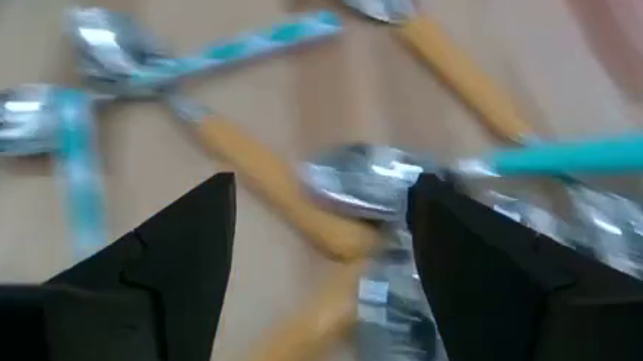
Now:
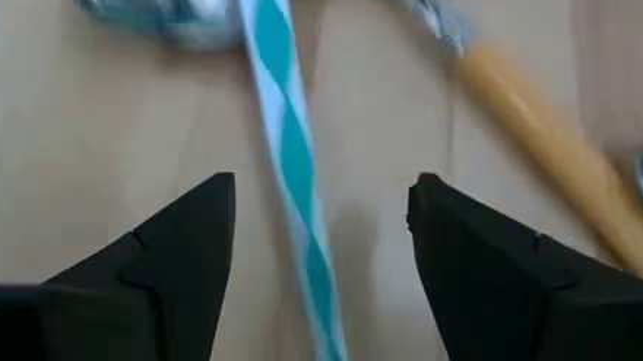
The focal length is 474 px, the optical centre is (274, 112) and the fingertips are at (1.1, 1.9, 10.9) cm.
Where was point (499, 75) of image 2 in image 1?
[223, 136]
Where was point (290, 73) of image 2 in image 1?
[94, 162]
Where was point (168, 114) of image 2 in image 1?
[19, 201]
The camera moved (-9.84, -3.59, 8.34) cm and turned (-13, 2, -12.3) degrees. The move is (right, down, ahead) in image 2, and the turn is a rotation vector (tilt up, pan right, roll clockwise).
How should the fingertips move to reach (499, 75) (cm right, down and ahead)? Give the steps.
Same point in image 1: (223, 136)
Lens distortion: small
Corrected for the turn = (223, 136) rotated by (13, -2, 12.3) degrees = (213, 15)
Disparity in x = 213 - 499 = -286 px
Pixels from centre = 213 - 274 = -61 px
Depth = (focal length * move right - pixels from centre * move ahead) / disparity = (474 * (-9.84) - (-61) * 8.34) / (-286) = (-4664.16 - (-508.74)) / (-286) = -4155.42 / (-286) = 14.5 cm
Right of the camera = (x - centre x) * depth / focal length = (499 - 274) * 14.5 / 474 = 6.9 cm
Down from the camera = (y - centre y) * depth / focal length = (75 - 112) * 14.5 / 474 = -1.1 cm
Offset = (right, down, depth) - fingertips = (6.9, -1.1, 14.5) - (1.1, 1.9, 10.9) = (5.8, -3.0, 3.6) cm
Between the fingers? no
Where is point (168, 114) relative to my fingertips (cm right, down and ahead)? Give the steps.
Same point in image 1: (19, 201)
Lens distortion: small
Corrected for the turn = (19, 201) rotated by (13, -2, 12.3) degrees = (-4, 35)
Disparity in x = -4 - 168 = -172 px
Pixels from centre = -4 - 274 = -278 px
Depth = (focal length * move right - pixels from centre * move ahead) / disparity = (474 * (-9.84) - (-278) * 8.34) / (-172) = (-4664.16 - (-2318.52)) / (-172) = -2345.64 / (-172) = 13.6 cm
Right of the camera = (x - centre x) * depth / focal length = (168 - 274) * 13.6 / 474 = -3.0 cm
Down from the camera = (y - centre y) * depth / focal length = (114 - 112) * 13.6 / 474 = 0.1 cm
Offset = (right, down, depth) - fingertips = (-3.0, 0.1, 13.6) - (1.1, 1.9, 10.9) = (-4.1, -1.8, 2.7) cm
Between the fingers? no
